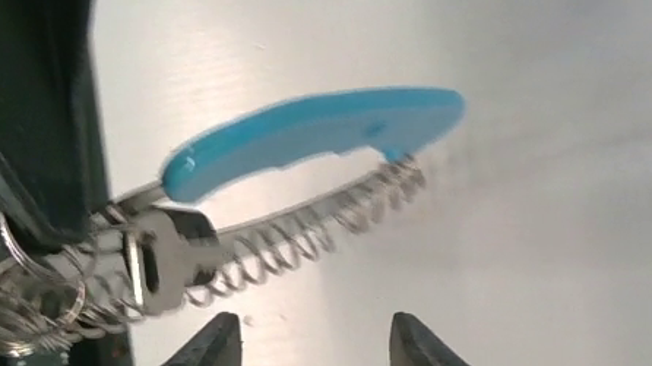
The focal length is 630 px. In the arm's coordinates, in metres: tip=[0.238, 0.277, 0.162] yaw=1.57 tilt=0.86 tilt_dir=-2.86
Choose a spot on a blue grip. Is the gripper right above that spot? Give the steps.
Blue grip: at (309, 135)
Where the gripper would land: (415, 265)
Error right in the image ≈ -0.004 m
Error up in the image ≈ 0.045 m
Image right, in the arm's axes = (cos(yaw), sin(yaw)) = (cos(1.57), sin(1.57)) = (0.001, 1.000)
Image up, in the arm's axes = (-sin(yaw), cos(yaw)) = (-1.000, 0.001)
Move = error right * image right + error up * image up = -0.004 * (0.001, 1.000) + 0.045 * (-1.000, 0.001) = (-0.045, -0.004) m
New position = tip + move = (0.238, 0.277) + (-0.045, -0.004) = (0.193, 0.273) m
Length of the move = sqrt((-0.045)^2 + (-0.004)^2) = 0.045 m
Lined up (within 0.02 m)? 0.045 >= 0.02, so no
